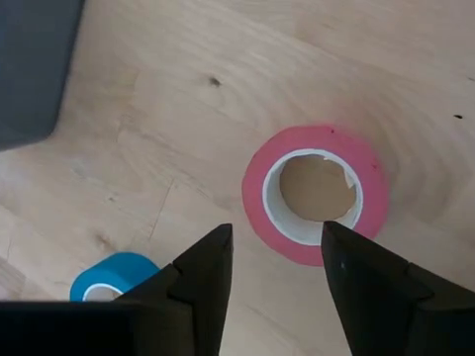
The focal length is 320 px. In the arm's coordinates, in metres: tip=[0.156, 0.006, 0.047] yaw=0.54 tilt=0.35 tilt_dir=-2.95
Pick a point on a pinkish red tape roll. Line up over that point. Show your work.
Pinkish red tape roll: at (289, 232)
Spot straight below the gripper: (303, 190)
Error right in the picture ≈ -0.002 m
Error up in the picture ≈ -0.014 m
Picture right, in the arm's axes = (cos(yaw), sin(yaw)) = (cos(0.54), sin(0.54)) = (0.858, 0.514)
Picture up, in the arm's axes = (-sin(yaw), cos(yaw)) = (-0.514, 0.858)
Move = error right · picture right + error up · picture up = -0.002 · (0.858, 0.514) + (-0.014) · (-0.514, 0.858) = (0.005, -0.013) m
New position = tip + move = (0.156, 0.006) + (0.005, -0.013) = (0.161, -0.007) m
Distance to move = √(0.005² + (-0.013)²) = 0.014 m
Lined up before moving (within 0.02 m)? 0.014 < 0.02, so yes
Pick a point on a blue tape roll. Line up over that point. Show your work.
Blue tape roll: at (127, 268)
Spot straight below the gripper: (303, 190)
Error right in the picture ≈ -0.103 m
Error up in the picture ≈ -0.055 m
Picture right, in the arm's axes = (cos(yaw), sin(yaw)) = (cos(0.54), sin(0.54)) = (0.858, 0.514)
Picture up, in the arm's axes = (-sin(yaw), cos(yaw)) = (-0.514, 0.858)
Move = error right · picture right + error up · picture up = -0.103 · (0.858, 0.514) + (-0.055) · (-0.514, 0.858) = (-0.060, -0.100) m
New position = tip + move = (0.156, 0.006) + (-0.060, -0.100) = (0.096, -0.094) m
Distance to move = √((-0.060)² + (-0.100)²) = 0.117 m
Lined up before moving (within 0.02 m)? 0.117 ≥ 0.02, so no
